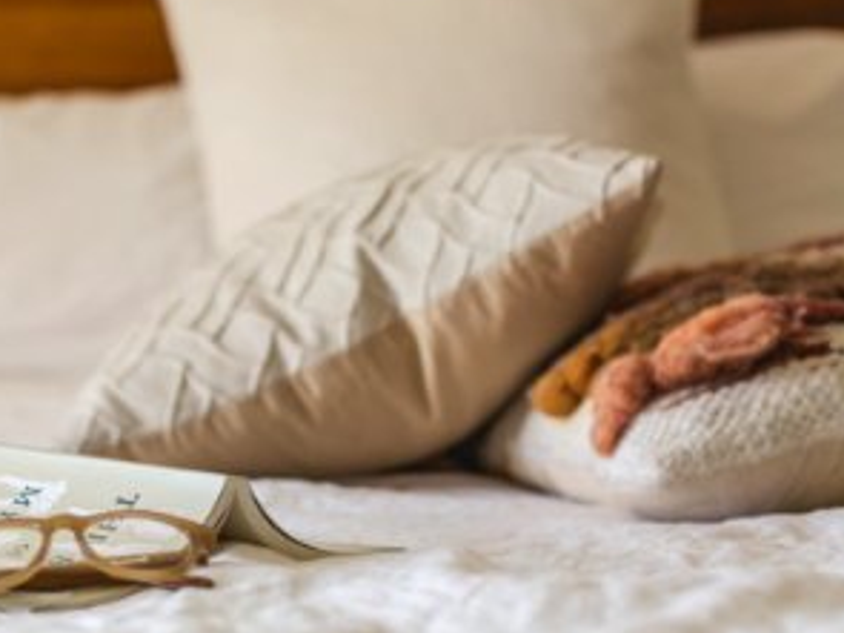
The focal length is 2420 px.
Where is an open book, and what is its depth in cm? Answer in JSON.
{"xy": [50, 494], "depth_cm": 125.3}
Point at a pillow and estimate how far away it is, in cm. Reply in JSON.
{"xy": [376, 313], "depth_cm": 142.4}
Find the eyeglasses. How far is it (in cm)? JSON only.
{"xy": [61, 559], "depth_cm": 114.7}
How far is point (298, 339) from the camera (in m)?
1.427
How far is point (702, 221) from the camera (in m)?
1.804
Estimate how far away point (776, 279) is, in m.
1.397
